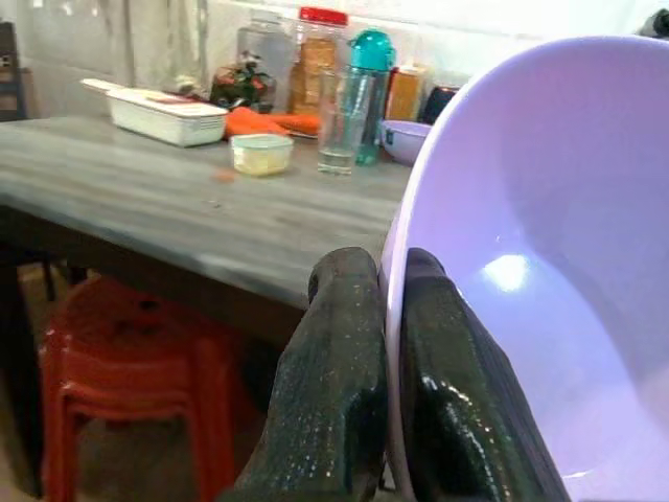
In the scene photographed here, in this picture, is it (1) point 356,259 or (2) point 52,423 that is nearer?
(1) point 356,259

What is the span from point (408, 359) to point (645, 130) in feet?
0.347

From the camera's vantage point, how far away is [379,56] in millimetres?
684

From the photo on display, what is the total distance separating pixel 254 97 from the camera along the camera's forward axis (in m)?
0.897

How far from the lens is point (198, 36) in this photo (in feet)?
3.439

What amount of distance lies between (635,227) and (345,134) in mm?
550

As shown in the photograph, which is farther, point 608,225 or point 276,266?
point 276,266

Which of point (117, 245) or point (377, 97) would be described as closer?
point (117, 245)

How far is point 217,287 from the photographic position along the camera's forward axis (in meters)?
0.385

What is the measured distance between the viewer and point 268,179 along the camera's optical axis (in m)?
0.601

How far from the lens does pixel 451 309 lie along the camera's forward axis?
68 millimetres

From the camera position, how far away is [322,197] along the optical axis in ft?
1.839

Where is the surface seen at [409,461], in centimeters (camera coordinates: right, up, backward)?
(1.1, -3.3, -6.4)

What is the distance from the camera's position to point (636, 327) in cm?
13.5

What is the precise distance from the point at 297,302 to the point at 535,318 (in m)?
0.239

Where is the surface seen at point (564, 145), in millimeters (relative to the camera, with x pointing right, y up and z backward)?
(66, 28, -121)

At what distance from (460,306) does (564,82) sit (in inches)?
2.77

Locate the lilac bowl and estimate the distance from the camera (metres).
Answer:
(544, 263), 0.137 metres
